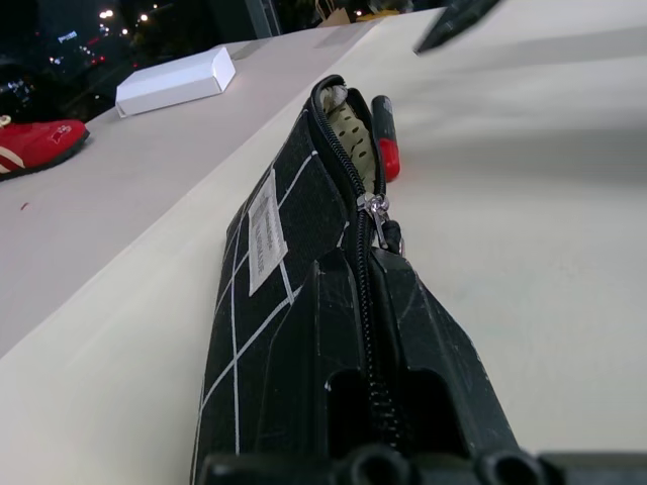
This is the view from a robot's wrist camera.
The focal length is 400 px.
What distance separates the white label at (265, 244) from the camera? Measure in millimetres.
Close to 164 millimetres.
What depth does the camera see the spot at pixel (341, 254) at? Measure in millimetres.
The spot at pixel (341, 254) sits about 88 millimetres away.
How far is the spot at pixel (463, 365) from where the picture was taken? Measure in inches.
That's 2.5 inches.
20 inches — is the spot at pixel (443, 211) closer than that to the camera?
yep
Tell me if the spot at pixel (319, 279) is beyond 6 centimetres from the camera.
yep
